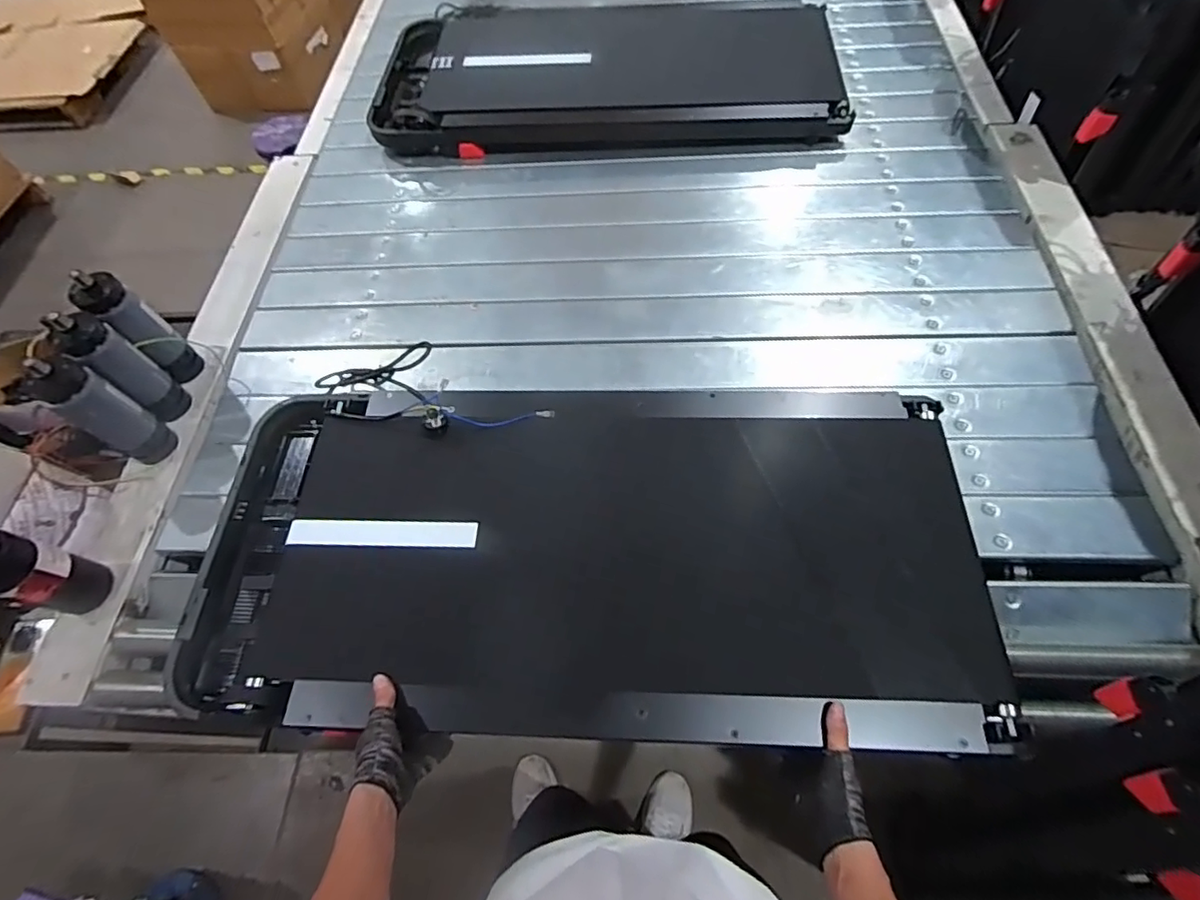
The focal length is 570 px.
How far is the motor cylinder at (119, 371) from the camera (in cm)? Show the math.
Edge pixels: (46, 315), (188, 409)
Real size ~ 27.6 cm
Apparent size = sqrt((188 - 46)**2 + (409 - 315)**2) = 170 px
Depth = focal length * real size / apparent size = 570 * 27.6 / 170 = 92.5 cm
